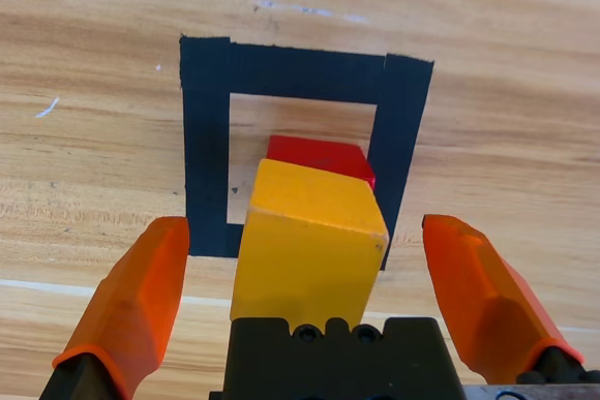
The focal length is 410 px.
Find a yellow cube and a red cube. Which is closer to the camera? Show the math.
Yellow cube: at (312, 245), depth ≈ 10.8 cm
Red cube: at (321, 155), depth ≈ 16.3 cm
Compare the depths: 10.8 < 16.3
Answer: yellow cube
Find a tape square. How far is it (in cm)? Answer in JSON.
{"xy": [301, 60], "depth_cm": 16.4}
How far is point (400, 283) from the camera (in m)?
0.212
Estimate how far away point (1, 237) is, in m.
0.204
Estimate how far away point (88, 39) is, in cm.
16.2
